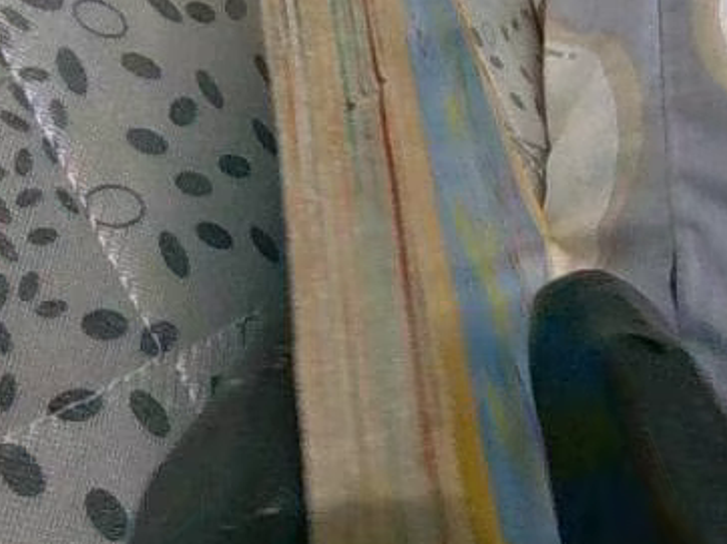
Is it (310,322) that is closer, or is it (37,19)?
(310,322)

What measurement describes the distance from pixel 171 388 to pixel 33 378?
1.7 cm

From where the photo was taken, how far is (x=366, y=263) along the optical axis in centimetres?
6.8

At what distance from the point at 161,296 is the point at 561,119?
7.02 inches

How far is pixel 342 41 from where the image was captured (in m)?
0.079

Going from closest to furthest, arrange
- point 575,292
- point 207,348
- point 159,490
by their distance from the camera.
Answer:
point 159,490, point 575,292, point 207,348

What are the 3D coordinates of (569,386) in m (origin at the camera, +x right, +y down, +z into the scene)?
(0.020, 0.011, 0.077)

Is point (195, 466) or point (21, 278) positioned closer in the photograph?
point (195, 466)

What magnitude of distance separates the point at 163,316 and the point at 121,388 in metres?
0.012

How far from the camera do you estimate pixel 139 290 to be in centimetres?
10.9

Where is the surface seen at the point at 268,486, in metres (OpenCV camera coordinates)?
(-0.007, 0.016, 0.062)

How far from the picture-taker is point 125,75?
122mm

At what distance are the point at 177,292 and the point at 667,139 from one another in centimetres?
17.9

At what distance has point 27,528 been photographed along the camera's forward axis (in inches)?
3.52

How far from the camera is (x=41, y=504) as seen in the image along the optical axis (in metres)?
0.091

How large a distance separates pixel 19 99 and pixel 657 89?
0.202 metres

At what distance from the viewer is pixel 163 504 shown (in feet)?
0.202

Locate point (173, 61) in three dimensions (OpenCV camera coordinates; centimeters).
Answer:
(-3.0, -3.3, 12.9)

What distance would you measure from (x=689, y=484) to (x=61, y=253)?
0.259 feet

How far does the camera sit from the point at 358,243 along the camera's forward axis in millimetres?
69

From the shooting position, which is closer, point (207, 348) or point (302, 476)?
point (302, 476)

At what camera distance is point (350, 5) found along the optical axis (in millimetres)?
81

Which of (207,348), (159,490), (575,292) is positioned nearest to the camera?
(159,490)
